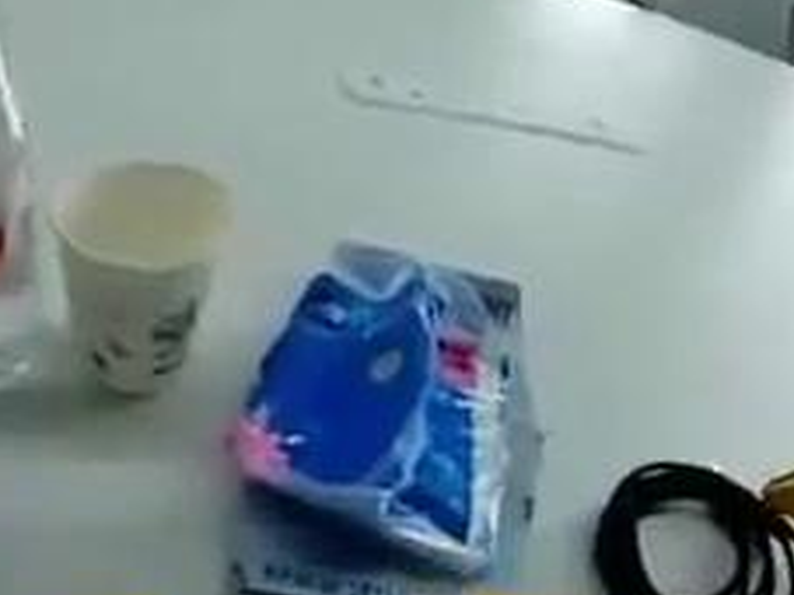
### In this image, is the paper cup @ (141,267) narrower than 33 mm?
No.

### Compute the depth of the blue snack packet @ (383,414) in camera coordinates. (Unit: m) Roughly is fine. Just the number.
0.29

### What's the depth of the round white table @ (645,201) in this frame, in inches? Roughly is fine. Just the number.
23

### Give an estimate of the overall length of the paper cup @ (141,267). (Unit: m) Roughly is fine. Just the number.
0.09

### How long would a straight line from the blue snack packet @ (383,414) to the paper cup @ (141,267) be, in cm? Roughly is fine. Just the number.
11

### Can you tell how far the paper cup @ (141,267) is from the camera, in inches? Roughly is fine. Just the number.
10

